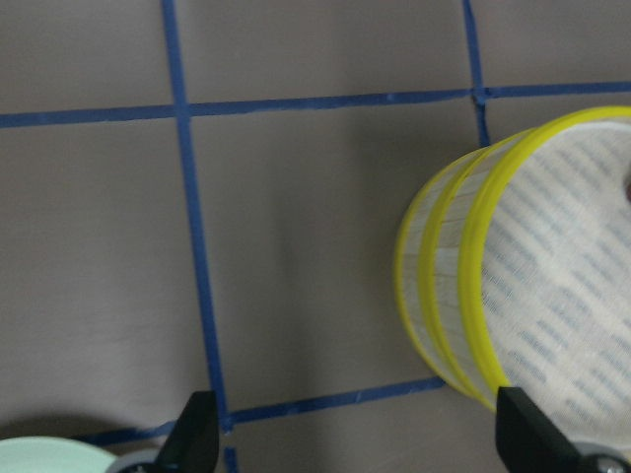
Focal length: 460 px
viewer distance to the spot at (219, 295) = 13.8 inches.
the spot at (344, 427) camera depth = 14.3 inches.
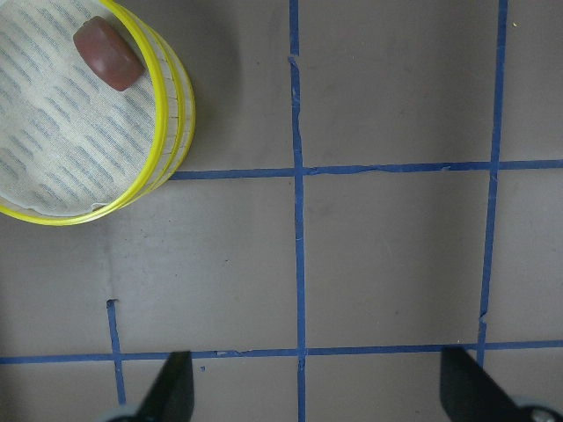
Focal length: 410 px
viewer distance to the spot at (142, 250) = 20.2 inches.
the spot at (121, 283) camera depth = 20.5 inches.
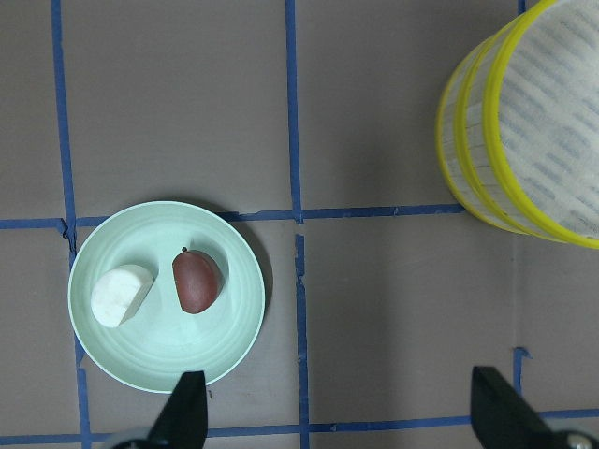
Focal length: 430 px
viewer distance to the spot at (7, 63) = 17.6 inches.
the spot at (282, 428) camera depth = 19.0 inches.
